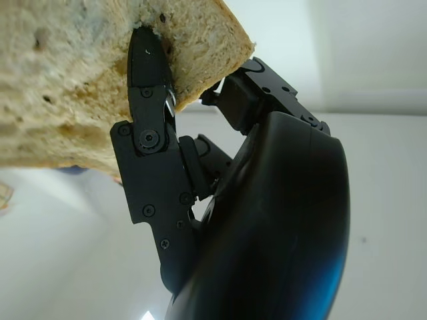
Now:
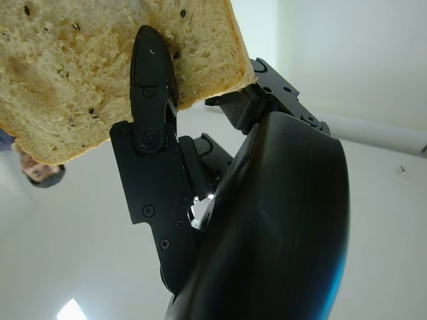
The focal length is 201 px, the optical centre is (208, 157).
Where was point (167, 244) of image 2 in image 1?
on the gripper
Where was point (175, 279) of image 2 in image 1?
on the gripper
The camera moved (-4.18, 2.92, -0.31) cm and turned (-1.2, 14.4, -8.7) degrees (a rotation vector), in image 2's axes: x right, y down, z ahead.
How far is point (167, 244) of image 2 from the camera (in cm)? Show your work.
Same point in image 1: it moves with the camera, so can't triangulate
Depth by eye ≈ 7.2 cm
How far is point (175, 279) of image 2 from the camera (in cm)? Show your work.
Same point in image 1: it moves with the camera, so can't triangulate
Depth by eye ≈ 7.1 cm
